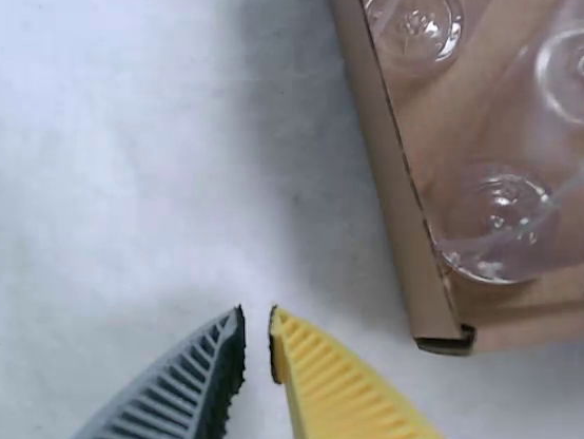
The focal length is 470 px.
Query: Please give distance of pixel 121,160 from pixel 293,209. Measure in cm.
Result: 6.5 centimetres
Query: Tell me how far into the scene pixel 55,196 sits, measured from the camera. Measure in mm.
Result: 169 millimetres
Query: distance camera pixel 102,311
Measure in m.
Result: 0.159 metres
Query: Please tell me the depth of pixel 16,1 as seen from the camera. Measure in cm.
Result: 19.0 centimetres
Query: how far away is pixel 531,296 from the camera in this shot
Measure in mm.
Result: 158 millimetres
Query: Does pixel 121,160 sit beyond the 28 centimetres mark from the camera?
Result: no
